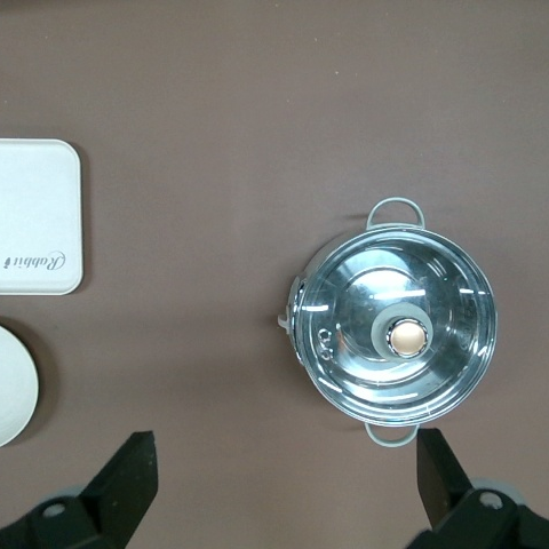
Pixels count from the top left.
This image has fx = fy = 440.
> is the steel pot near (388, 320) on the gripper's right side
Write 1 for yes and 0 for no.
1
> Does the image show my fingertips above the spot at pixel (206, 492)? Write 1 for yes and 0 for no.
1
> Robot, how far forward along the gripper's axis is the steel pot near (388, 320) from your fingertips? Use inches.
12.7
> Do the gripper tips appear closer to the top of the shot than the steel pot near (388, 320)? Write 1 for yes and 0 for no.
0
